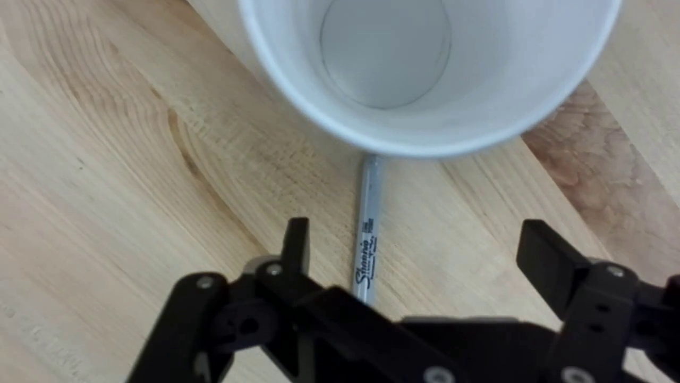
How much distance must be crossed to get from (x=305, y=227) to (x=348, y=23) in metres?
0.10

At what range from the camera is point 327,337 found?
0.283 ft

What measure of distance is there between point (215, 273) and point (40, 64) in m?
0.17

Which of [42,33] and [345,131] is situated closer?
[345,131]

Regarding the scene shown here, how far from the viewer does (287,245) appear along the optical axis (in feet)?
0.43

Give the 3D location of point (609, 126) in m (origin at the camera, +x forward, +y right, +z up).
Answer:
(0.200, 0.137, 0.034)

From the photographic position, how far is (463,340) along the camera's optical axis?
9.0 centimetres

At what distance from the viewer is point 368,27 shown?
0.18 m

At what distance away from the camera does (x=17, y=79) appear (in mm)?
197

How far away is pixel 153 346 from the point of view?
3.31 inches

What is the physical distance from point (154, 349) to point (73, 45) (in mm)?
180

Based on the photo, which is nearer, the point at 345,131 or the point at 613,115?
the point at 345,131

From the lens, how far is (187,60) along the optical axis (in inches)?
7.68

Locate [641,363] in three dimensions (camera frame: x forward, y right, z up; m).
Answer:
(0.225, 0.172, -0.098)

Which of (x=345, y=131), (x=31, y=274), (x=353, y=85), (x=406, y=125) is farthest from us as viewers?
(x=31, y=274)

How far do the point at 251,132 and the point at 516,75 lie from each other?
0.13 m

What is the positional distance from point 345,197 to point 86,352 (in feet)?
0.58

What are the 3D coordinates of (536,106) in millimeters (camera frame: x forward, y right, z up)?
(94, 47, 21)

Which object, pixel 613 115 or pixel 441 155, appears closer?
pixel 441 155

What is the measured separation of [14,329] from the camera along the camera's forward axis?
225 mm

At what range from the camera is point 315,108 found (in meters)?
0.09

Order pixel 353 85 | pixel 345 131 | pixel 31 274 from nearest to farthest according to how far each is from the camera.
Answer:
1. pixel 345 131
2. pixel 353 85
3. pixel 31 274

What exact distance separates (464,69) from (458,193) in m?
0.07
